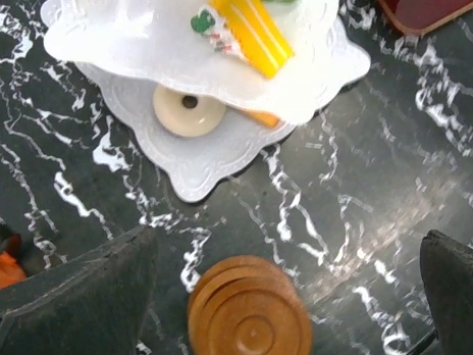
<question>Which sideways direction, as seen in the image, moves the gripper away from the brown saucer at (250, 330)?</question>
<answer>Right.</answer>
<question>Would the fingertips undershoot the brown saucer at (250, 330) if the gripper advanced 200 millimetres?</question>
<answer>Nope.</answer>
